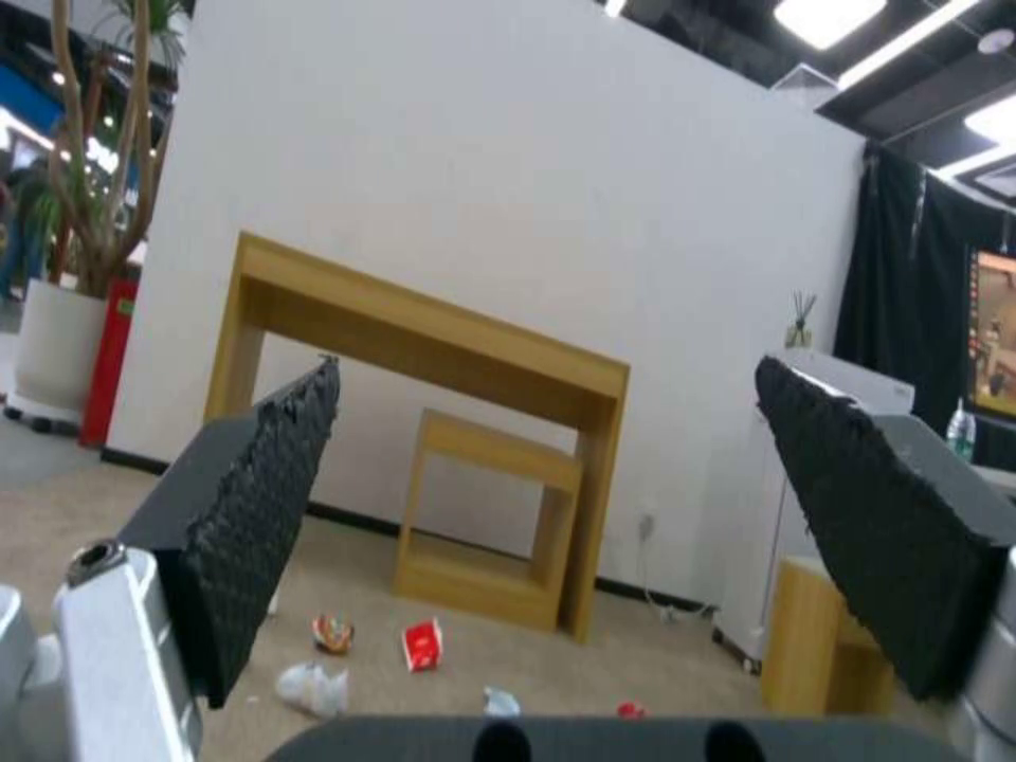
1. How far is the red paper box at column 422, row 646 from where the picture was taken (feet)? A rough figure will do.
4
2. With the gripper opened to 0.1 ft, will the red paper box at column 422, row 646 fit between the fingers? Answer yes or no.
No.
